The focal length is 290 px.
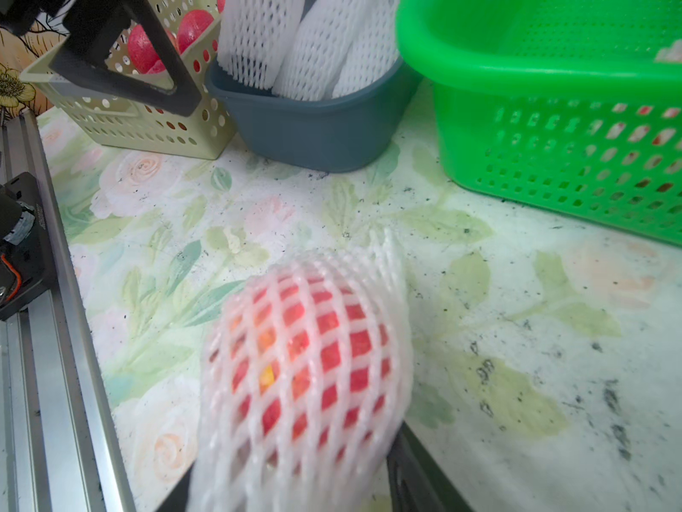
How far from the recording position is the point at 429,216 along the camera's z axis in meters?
0.21

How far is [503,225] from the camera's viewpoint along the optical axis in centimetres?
19.5

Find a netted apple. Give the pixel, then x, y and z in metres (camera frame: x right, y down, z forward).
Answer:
(306,367), at (-0.009, 0.026, 0.069)

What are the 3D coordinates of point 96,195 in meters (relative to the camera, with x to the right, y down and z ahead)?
(-0.258, -0.060, 0.279)

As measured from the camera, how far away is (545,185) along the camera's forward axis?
17.2cm

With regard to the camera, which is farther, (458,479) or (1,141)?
(1,141)

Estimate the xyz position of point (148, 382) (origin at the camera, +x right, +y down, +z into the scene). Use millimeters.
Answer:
(-126, 77, 172)

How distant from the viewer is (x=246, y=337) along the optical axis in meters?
0.07

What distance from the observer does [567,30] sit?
0.914 feet

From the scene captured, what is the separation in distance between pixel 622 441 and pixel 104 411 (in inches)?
10.87

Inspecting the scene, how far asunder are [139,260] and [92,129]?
0.611 feet

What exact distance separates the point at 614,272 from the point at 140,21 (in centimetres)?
28.5

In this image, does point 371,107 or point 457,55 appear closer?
point 457,55

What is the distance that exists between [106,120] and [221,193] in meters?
0.15

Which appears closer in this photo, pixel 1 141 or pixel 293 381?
pixel 293 381

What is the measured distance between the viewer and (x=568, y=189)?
0.547 ft

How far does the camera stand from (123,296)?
0.21m

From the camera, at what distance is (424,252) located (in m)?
0.19
